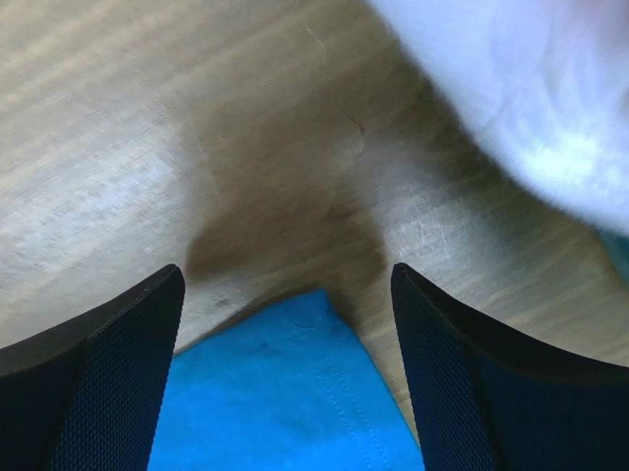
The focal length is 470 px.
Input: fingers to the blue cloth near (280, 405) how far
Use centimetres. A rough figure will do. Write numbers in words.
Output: six centimetres
